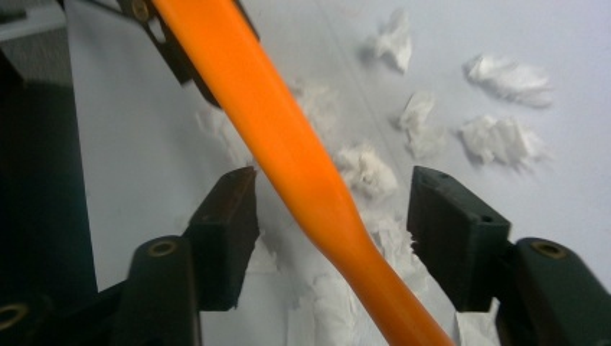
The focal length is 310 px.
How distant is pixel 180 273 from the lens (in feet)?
0.197

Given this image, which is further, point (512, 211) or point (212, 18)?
point (512, 211)

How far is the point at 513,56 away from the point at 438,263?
238 millimetres

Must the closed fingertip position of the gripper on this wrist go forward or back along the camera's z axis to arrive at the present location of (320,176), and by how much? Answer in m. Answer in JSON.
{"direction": "back", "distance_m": 0.029}

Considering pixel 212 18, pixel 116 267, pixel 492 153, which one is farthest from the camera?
pixel 492 153

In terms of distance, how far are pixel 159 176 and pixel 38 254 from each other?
8.3 centimetres

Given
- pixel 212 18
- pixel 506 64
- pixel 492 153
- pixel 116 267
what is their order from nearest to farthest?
1. pixel 212 18
2. pixel 116 267
3. pixel 492 153
4. pixel 506 64

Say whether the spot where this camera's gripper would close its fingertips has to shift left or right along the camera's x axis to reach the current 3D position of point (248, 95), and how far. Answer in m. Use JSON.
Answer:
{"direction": "left", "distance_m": 0.023}

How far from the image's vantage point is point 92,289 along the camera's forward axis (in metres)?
0.184

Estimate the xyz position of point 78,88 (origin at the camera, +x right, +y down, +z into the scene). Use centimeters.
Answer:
(-16.5, -6.2, 22.7)

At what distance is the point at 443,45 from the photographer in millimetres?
249

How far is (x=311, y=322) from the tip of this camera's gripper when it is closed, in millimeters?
99

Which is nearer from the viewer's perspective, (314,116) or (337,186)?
(337,186)

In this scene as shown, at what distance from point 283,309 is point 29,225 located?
0.168 metres

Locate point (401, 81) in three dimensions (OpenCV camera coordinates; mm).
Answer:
(74, -70, 236)

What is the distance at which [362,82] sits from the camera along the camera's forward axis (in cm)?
23.5

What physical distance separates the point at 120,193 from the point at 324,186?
172 millimetres

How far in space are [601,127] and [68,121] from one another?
0.383 metres

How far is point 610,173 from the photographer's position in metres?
0.214

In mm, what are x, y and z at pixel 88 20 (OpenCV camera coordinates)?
(-173, -122, 248)

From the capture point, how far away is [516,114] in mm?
228

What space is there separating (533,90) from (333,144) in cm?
15.1

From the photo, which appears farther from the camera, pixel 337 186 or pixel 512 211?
pixel 512 211

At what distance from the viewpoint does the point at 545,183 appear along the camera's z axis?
0.688 ft

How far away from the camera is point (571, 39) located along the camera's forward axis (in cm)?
25.3

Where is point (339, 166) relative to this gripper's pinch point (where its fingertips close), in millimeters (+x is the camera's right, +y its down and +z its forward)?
(14, -13, 94)

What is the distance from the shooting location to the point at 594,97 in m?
0.235
